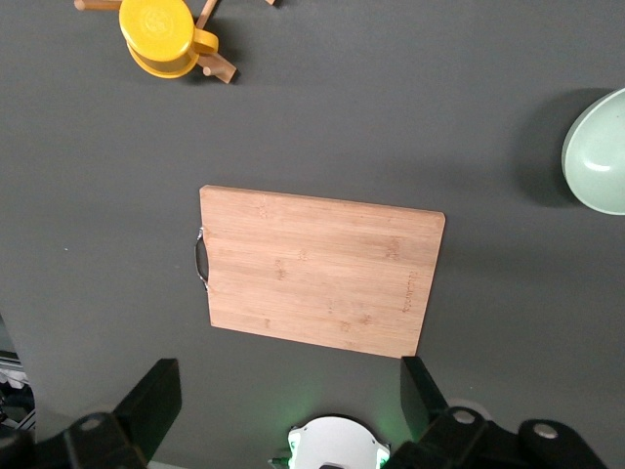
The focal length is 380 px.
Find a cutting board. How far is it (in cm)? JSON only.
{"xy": [320, 285], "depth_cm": 55.1}
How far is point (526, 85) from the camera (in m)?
0.412
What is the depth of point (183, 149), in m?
0.516
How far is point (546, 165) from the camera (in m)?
0.442
